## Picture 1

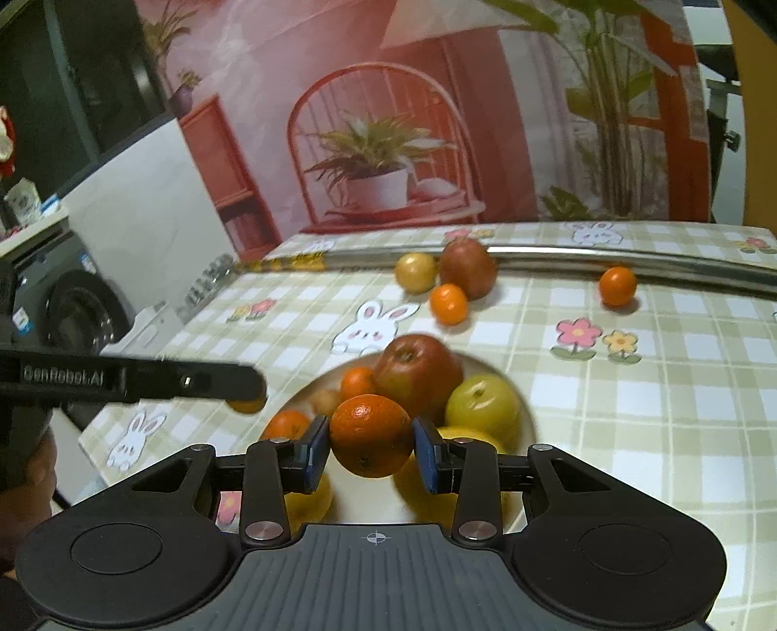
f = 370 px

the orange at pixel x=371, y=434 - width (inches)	1.1
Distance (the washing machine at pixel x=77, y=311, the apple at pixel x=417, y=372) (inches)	64.5
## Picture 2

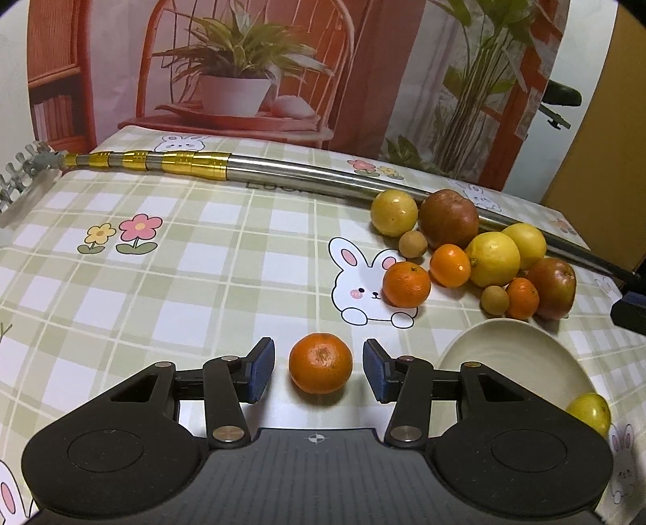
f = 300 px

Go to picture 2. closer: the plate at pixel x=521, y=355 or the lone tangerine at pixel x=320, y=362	lone tangerine
